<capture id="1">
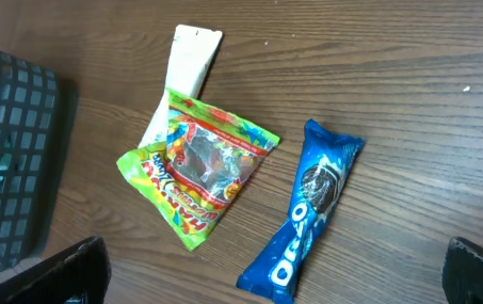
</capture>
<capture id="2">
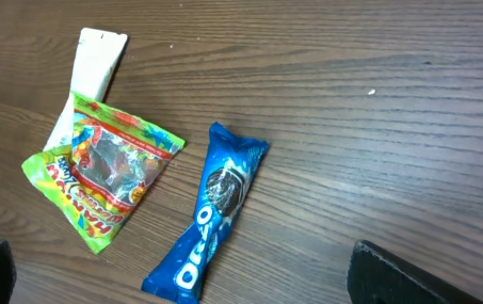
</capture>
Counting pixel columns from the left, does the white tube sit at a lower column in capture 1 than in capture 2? no
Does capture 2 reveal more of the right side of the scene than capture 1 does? yes
